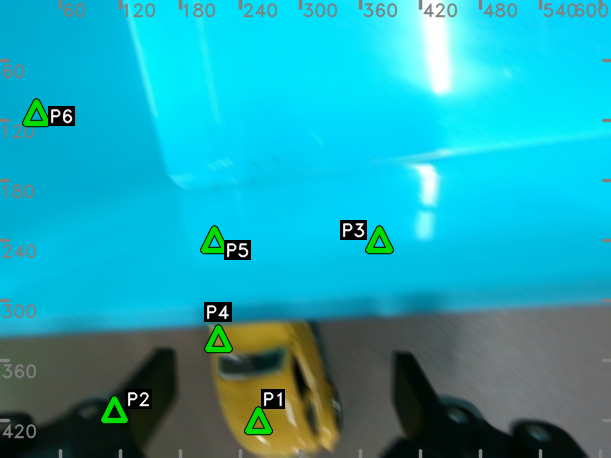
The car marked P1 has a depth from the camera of 154 millimetres.
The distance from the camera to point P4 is 160 millimetres.
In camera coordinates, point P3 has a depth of 95 millimetres.
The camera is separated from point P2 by 106 millimetres.
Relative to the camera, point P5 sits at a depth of 110 millimetres.
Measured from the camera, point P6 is 106 millimetres away.
